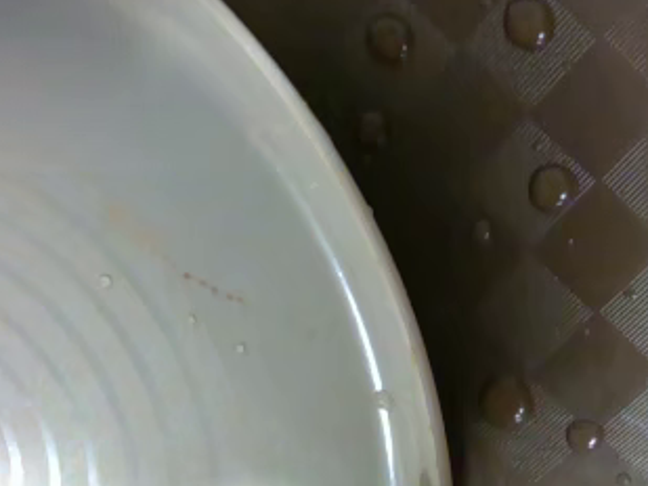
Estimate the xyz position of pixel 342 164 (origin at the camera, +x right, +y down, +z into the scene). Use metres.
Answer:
(0.003, -0.011, 0.095)

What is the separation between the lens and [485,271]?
0.306 ft

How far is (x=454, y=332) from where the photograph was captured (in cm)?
9.6

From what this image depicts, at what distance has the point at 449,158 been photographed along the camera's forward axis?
0.303 ft

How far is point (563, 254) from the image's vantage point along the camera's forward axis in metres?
0.090

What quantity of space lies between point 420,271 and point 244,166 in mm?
28

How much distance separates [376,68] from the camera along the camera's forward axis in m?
0.094

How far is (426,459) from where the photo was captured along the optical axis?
94 mm

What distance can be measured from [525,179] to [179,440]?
6.3 cm

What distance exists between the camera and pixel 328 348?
9.5 cm

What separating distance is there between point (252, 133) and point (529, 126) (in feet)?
0.120

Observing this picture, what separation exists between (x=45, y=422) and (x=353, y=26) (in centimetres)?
7.5

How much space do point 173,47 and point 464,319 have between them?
2.10 inches

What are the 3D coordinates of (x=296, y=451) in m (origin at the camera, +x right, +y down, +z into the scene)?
(-0.004, 0.030, 0.099)

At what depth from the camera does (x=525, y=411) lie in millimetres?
95

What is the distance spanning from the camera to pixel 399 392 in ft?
0.307

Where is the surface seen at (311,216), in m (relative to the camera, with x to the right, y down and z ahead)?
(-0.001, -0.003, 0.093)

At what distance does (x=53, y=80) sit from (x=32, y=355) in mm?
40
